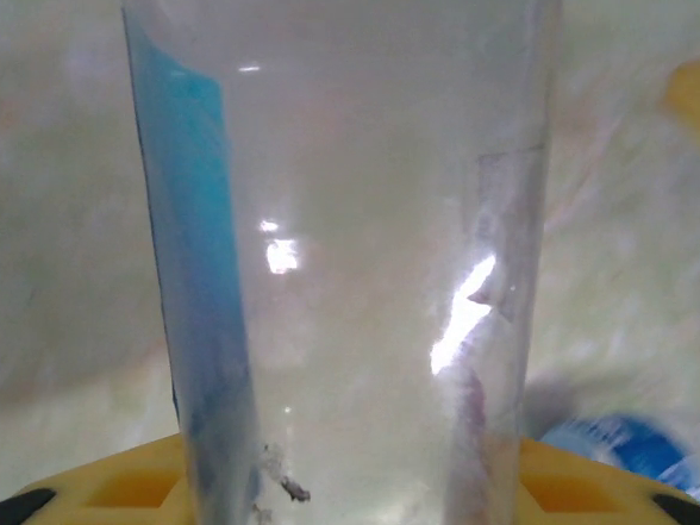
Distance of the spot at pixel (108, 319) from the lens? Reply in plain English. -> Approximately 7.8 inches.
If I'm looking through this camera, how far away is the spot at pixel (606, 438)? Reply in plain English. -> Estimated at 8.8 inches.
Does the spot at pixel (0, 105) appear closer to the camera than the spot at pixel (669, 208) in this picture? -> yep
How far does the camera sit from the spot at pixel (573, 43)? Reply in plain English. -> 14.3 inches, roughly.
